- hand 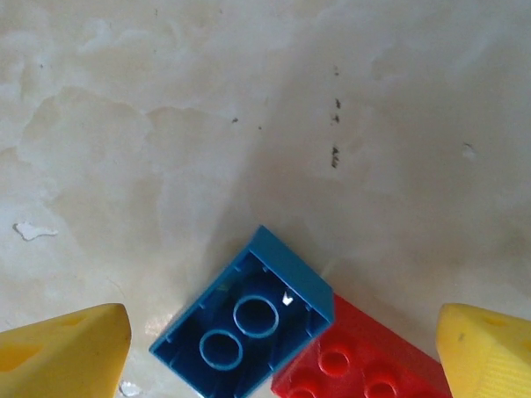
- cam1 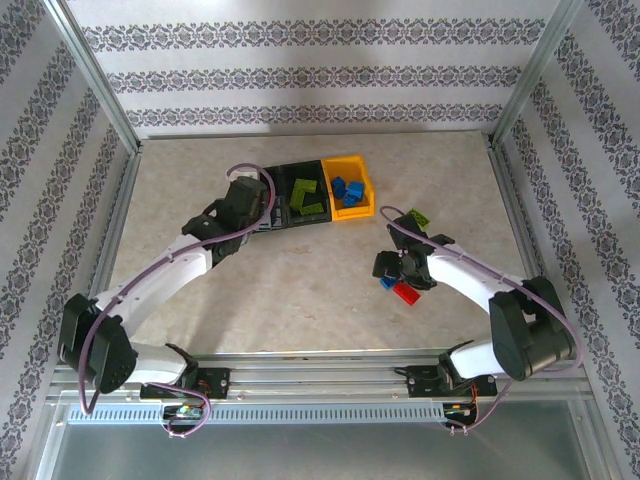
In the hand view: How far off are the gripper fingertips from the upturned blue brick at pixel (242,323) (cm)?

1.4 cm

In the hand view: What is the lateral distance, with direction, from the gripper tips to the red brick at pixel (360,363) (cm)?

2.3 cm to the right

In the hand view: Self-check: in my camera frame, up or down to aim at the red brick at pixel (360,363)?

Down

